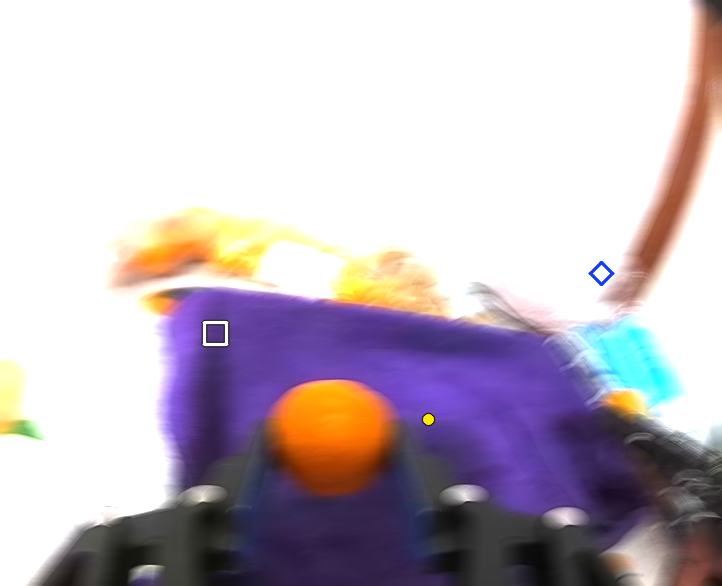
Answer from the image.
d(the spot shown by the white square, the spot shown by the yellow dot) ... 14.9 cm.
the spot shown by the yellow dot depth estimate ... 22.2 cm.
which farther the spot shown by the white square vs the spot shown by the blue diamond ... The spot shown by the blue diamond.
